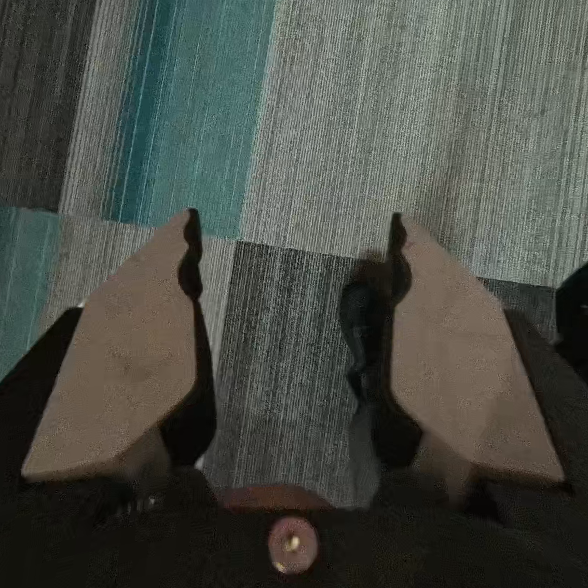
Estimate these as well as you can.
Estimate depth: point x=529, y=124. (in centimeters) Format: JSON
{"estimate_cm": 92.6}
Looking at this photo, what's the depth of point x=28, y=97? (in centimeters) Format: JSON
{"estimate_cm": 102.8}
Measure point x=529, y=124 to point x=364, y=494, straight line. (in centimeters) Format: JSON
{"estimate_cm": 88.0}
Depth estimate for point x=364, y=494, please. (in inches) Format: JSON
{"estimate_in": 33.6}
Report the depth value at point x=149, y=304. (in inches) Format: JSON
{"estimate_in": 3.6}
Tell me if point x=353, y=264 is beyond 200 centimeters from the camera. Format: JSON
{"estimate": false}
